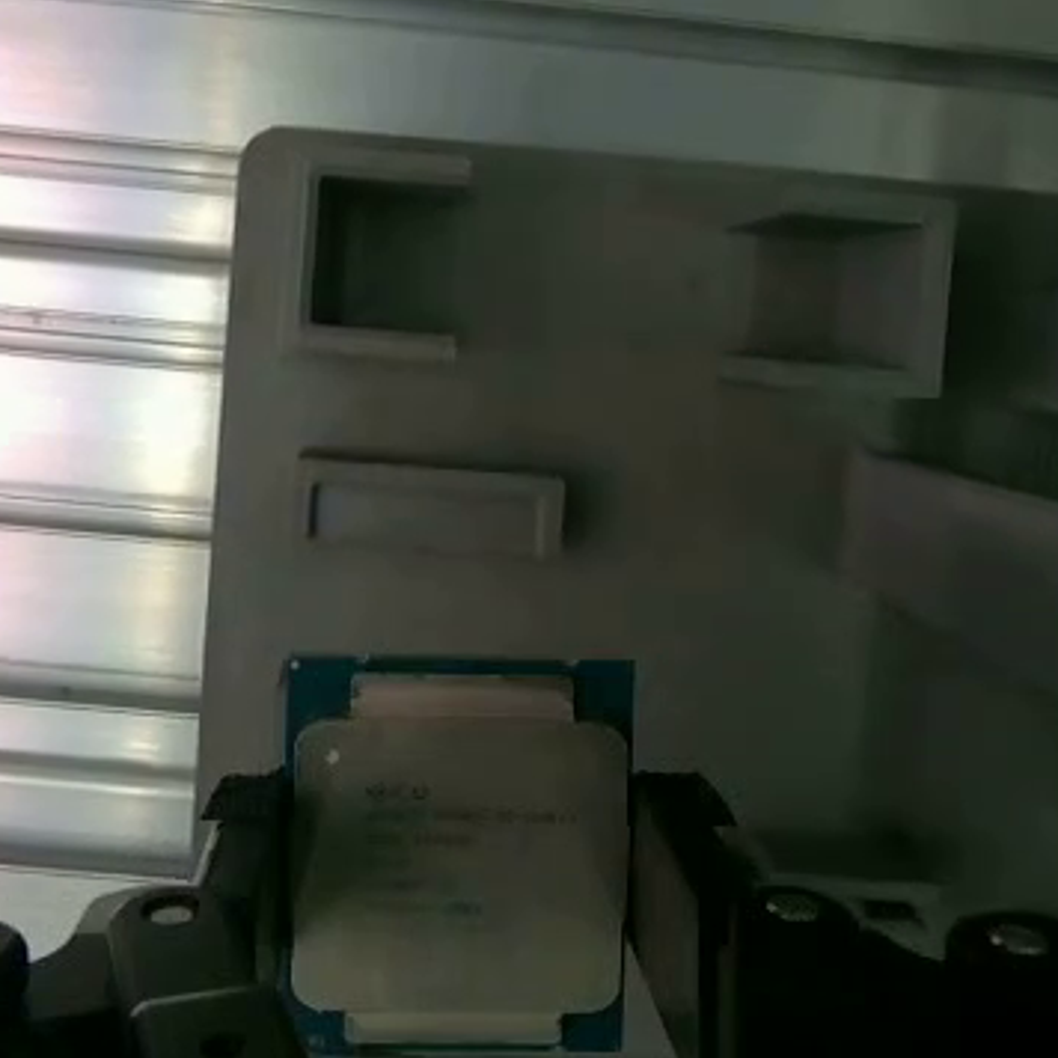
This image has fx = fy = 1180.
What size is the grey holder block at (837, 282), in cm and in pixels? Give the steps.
Physical span ~ 3.7 cm
Endpoints: (830, 389), (844, 196)
Span in the image = sqrt((844 - 830)**2 + (389 - 196)**2) = 194 px
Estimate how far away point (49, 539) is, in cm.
26.6
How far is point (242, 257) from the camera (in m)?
0.257
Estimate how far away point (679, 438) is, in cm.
26.1
